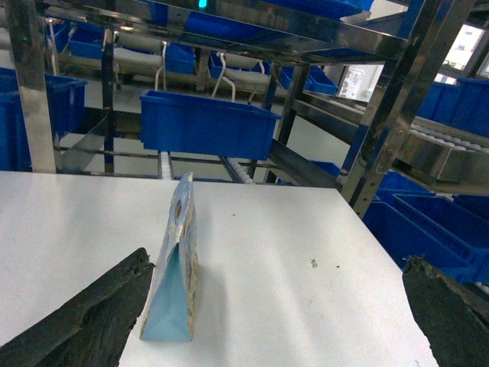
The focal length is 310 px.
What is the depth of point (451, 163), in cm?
64.9
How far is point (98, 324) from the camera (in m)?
0.071
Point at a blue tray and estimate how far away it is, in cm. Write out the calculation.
Pixel: (179, 122)
Edge pixels: (141, 118), (271, 135)
Size in the image = sqrt((271 - 141)^2 + (135 - 118)^2) = 131 px
Actual size: about 44.3 cm
Depth = focal length * actual size / size in the image = 310 * 44.3 / 131 = 104.8 cm
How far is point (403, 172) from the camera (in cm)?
75.2
